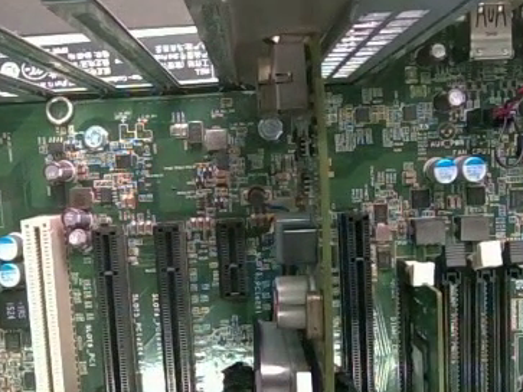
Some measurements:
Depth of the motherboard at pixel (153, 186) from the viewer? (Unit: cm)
19.1 centimetres

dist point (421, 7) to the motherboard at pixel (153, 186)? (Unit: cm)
11.8 centimetres

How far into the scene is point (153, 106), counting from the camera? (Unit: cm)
18.9 centimetres

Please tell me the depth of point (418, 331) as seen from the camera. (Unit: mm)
181 millimetres

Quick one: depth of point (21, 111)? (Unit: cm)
18.8 centimetres

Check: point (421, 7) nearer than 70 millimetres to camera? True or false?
false

